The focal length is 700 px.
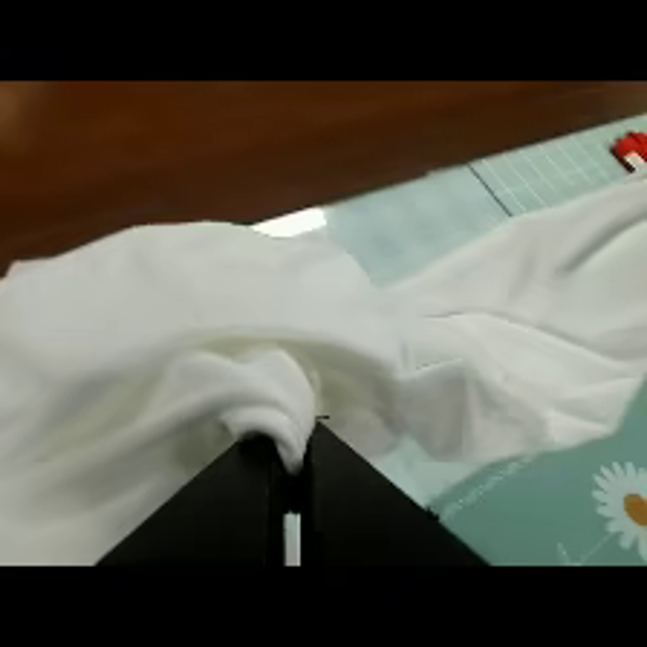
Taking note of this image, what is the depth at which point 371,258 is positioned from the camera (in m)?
0.81
